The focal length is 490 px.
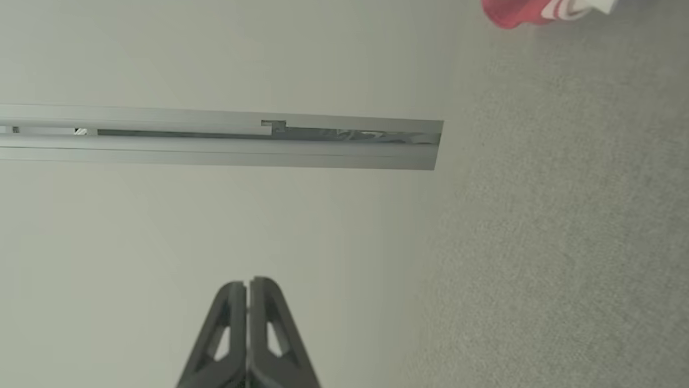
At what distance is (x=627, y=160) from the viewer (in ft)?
0.670

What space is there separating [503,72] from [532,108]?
0.156 feet

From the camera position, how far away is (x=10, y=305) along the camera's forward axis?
28.44 inches

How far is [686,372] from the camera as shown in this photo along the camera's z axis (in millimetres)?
169

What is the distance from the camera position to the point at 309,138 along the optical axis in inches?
27.85

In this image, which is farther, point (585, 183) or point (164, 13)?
point (164, 13)

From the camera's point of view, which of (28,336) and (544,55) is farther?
(28,336)

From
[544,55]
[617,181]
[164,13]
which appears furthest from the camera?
[164,13]

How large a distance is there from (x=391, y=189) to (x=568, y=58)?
492 mm

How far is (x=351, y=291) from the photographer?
780 millimetres

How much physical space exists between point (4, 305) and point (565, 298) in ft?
2.742

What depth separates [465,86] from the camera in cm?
37.5

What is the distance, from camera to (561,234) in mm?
238

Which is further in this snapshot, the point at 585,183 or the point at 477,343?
the point at 477,343

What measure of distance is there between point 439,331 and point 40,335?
2.332 feet

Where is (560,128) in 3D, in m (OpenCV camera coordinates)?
(0.095, -0.028, 0.248)

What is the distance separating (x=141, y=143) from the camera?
0.678m

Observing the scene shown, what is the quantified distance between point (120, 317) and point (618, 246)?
0.748 meters

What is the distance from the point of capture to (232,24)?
646mm

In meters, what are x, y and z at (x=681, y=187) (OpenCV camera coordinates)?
(0.106, -0.001, 0.180)

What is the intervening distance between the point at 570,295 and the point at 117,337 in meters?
0.747

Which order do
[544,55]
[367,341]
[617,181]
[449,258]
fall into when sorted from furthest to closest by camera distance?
[367,341]
[449,258]
[544,55]
[617,181]

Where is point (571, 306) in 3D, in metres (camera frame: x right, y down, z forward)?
(0.094, 0.048, 0.225)
